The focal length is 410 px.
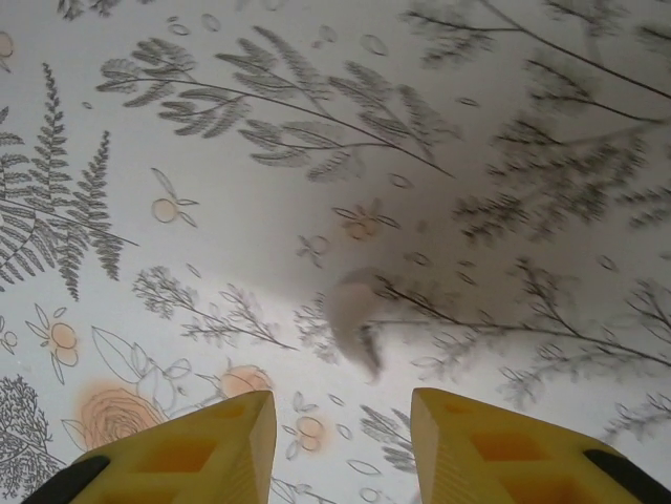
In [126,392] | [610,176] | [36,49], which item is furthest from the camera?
[126,392]

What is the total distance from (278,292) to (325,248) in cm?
2.2

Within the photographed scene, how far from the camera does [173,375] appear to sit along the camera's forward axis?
0.15 metres

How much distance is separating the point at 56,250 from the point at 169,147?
0.06m

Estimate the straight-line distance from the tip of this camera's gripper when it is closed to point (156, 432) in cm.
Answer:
4.0

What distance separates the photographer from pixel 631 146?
104 millimetres

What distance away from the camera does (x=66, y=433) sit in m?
0.16

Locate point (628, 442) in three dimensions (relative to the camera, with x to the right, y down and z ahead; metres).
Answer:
(0.087, 0.057, 0.121)

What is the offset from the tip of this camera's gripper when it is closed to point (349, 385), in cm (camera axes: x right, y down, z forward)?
(0.2, 0.8, 4.1)

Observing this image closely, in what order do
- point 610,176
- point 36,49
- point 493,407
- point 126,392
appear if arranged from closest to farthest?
1. point 493,407
2. point 610,176
3. point 36,49
4. point 126,392

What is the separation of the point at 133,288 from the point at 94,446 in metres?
0.07

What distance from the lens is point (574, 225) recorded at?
0.11 metres

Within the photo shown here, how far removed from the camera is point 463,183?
0.11m

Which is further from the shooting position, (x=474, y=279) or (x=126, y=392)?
(x=126, y=392)

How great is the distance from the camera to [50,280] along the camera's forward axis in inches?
5.78

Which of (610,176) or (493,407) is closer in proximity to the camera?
(493,407)

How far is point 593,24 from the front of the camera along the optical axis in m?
0.10

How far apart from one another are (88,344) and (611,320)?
174 millimetres

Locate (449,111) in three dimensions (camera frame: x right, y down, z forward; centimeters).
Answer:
(3.0, -3.8, 11.0)

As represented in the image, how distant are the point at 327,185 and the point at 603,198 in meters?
0.07

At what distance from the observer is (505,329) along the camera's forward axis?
121 millimetres

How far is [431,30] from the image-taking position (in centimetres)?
10.7

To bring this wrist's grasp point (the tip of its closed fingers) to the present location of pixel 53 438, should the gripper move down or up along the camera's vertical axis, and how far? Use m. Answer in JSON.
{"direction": "down", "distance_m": 0.040}

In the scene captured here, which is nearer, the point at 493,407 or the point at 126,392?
the point at 493,407

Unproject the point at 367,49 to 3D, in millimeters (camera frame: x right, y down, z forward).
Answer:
(8, -55, 111)

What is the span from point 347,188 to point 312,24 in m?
0.05

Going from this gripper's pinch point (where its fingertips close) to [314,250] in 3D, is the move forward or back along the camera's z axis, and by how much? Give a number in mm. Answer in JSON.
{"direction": "forward", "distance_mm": 33}
